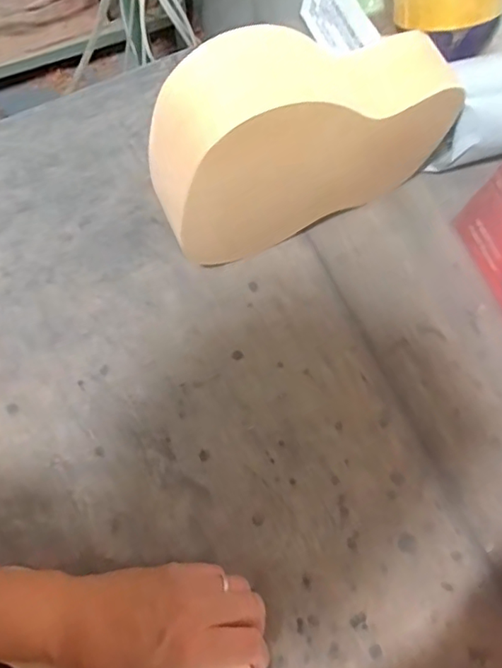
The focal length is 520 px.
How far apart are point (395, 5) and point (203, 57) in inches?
11.31

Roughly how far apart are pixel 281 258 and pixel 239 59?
0.202 m

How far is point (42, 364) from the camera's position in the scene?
509mm

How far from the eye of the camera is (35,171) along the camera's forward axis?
56.4 cm

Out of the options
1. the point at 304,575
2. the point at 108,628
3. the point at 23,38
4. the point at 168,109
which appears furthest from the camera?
the point at 23,38

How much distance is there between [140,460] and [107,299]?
0.530ft

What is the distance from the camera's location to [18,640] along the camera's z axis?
0.336 meters

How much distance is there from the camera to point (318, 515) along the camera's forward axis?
18.57 inches

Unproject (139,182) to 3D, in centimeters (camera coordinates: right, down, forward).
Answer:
(-11.8, -16.1, 55.7)

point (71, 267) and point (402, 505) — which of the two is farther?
point (71, 267)

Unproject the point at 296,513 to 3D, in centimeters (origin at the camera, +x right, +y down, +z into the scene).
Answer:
(4.1, 16.2, 47.2)

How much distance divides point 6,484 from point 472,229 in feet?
1.650

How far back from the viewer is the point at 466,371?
1.660 feet

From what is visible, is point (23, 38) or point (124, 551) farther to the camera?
point (23, 38)

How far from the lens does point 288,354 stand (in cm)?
50.8

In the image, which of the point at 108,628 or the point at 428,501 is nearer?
the point at 108,628

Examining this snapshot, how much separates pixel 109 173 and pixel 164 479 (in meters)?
0.329

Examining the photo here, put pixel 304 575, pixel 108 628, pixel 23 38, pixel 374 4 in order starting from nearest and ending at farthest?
pixel 108 628 → pixel 304 575 → pixel 374 4 → pixel 23 38

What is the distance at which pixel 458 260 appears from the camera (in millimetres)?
534

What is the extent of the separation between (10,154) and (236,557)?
1.559ft

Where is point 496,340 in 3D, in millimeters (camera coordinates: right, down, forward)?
(241, 6, 513)

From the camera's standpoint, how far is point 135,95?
0.580 m

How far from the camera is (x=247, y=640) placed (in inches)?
14.01
